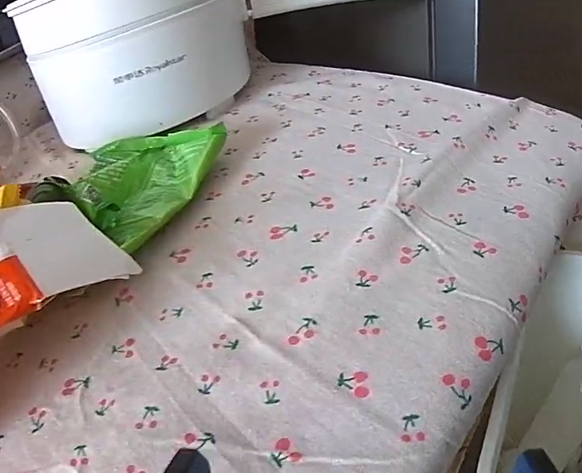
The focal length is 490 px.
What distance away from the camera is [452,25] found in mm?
530

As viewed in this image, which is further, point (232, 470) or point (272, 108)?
point (272, 108)

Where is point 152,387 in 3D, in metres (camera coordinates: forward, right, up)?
(0.222, -0.068, -0.070)

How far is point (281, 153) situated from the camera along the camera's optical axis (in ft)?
1.253

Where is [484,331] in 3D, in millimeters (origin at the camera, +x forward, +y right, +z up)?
(212, 89, -42)

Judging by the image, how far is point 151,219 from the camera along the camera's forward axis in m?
0.321

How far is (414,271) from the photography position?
25.3 cm

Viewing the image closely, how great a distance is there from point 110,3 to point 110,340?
0.269 metres

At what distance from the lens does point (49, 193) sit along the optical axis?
0.336 m

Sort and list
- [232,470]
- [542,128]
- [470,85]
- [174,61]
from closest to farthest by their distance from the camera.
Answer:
1. [232,470]
2. [542,128]
3. [174,61]
4. [470,85]

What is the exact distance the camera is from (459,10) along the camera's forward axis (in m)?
0.510

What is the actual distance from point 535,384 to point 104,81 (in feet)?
1.429

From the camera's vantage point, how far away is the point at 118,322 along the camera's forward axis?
0.876 ft

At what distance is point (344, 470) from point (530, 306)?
5.18 inches

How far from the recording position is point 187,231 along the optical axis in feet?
1.059

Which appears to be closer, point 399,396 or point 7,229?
point 399,396

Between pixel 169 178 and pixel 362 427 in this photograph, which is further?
pixel 169 178

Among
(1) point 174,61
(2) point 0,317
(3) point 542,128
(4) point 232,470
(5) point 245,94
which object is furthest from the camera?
(5) point 245,94

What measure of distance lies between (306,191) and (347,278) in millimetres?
95

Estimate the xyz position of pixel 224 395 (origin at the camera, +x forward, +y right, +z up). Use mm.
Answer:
(214, -31, -71)

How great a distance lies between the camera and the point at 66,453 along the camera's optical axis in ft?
0.654

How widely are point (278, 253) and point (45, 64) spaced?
296mm

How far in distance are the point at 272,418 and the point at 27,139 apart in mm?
518
